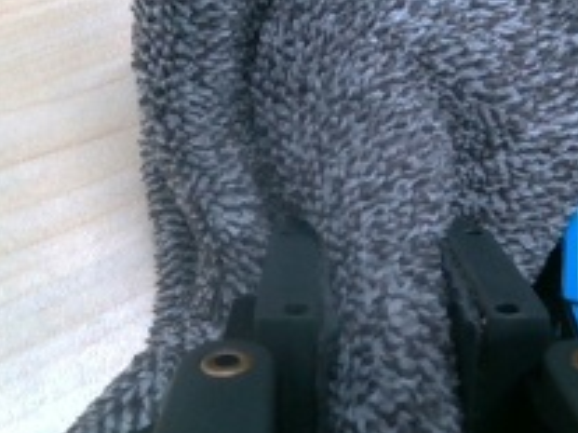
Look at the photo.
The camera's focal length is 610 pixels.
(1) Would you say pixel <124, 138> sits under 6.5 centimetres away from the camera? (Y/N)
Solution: N
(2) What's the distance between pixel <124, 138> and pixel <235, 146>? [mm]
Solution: 51
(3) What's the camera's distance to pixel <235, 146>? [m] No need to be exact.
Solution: 0.09
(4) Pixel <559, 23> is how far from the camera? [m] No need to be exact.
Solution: 0.09
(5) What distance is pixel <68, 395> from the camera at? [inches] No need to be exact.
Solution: 4
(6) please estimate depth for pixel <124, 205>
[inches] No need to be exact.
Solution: 5
